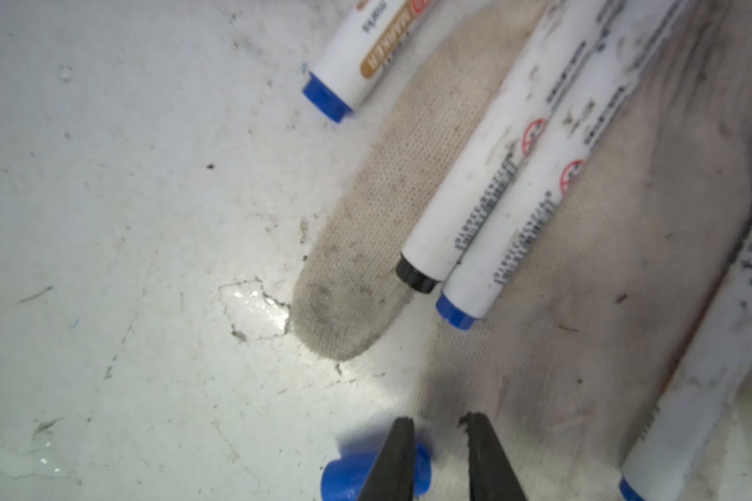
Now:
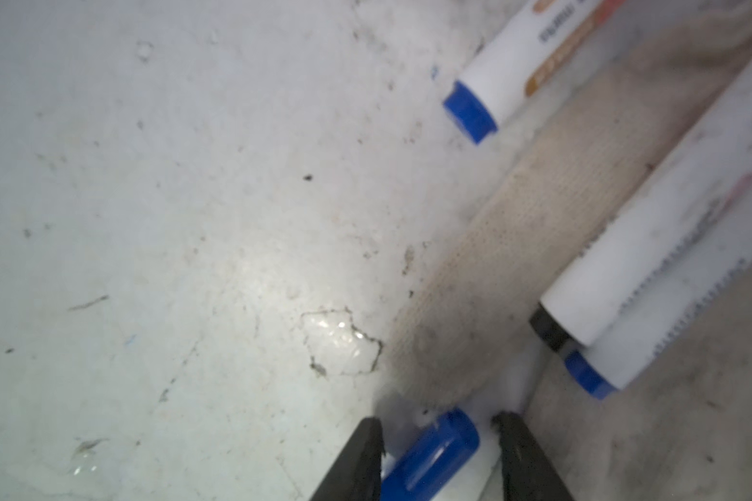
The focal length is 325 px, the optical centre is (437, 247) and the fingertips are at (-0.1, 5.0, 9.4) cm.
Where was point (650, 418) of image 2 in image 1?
[526, 350]
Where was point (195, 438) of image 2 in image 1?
[139, 410]
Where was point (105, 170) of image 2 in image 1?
[41, 176]
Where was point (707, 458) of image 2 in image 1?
[577, 380]
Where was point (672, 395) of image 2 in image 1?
[538, 326]
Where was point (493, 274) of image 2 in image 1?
[370, 233]
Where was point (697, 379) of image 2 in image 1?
[555, 308]
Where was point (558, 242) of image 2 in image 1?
[419, 199]
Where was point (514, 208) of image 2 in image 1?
[376, 173]
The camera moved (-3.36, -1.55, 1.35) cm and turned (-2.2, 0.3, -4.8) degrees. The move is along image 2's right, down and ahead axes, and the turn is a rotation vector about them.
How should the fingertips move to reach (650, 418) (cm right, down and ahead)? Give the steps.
In image 1: (526, 350)
Lens distortion: small
With the camera's turn undone = (526, 350) rotated by (2.2, -0.3, 4.8) degrees = (515, 343)
Parallax in x = 515 - 650 = -135 px
Pixels from centre = 515 - 437 = 78 px
Depth = (focal length · move right - pixels from centre · move ahead) / parallax = (325 · (-3.36) - 78 · 1.35) / (-135) = (-1092 - 105.3) / (-135) = -1197.3 / (-135) = 8.9 cm
Right of the camera ≈ 5.8 cm
Down from the camera ≈ 4.4 cm
From the fingertips = (right, down, depth) - fingertips = (5.8, 4.4, 8.9) - (-0.1, 5.0, 9.4) = (5.9, -0.6, -0.5) cm
Is that point where the fingertips would close? no
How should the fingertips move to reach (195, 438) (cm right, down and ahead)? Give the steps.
In image 1: (139, 410)
Lens distortion: small
With the camera's turn undone = (139, 410) rotated by (2.2, -0.3, 4.8) degrees = (129, 370)
Parallax in y = 370 - 438 = -68 px
Pixels from centre = 370 - 247 = 123 px
Depth = (focal length · move down - pixels from centre · move ahead) / parallax = (325 · (-1.55) - 123 · 1.35) / (-68) = (-503.75 - 166.05) / (-68) = -669.8 / (-68) = 9.8 cm
Right of the camera ≈ -7.3 cm
Down from the camera ≈ 5.4 cm
From the fingertips = (right, down, depth) - fingertips = (-7.3, 5.4, 9.8) - (-0.1, 5.0, 9.4) = (-7.2, 0.4, 0.4) cm
Is that point where the fingertips would close? no
